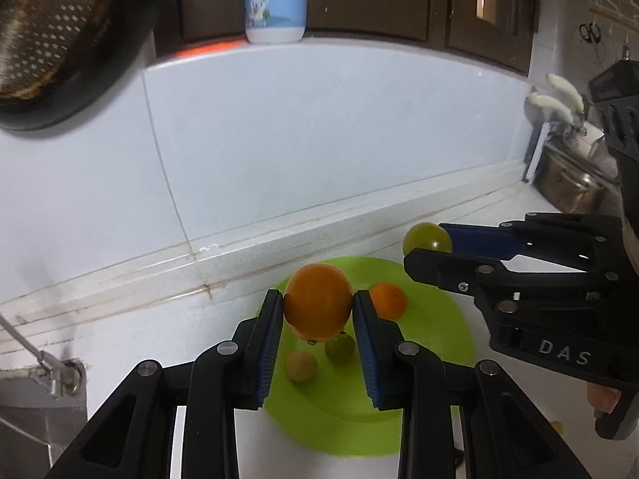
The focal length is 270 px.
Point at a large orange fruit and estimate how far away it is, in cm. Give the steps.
Location: (319, 292)
Opposite edges: (312, 340), (323, 264)
Span in pixels = √((323 - 312)² + (340 - 264)²) = 77 px
Actual span ≈ 3.5 cm
Distance from the camera = focal length · actual span / span in pixels = 270 · 3.5 / 77 = 12.3 cm
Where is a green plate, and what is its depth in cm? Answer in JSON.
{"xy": [329, 412], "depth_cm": 19.0}
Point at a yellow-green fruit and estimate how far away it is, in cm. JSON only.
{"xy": [425, 236], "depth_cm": 13.7}
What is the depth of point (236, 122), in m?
0.23
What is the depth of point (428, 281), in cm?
12.3
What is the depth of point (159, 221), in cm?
24.6
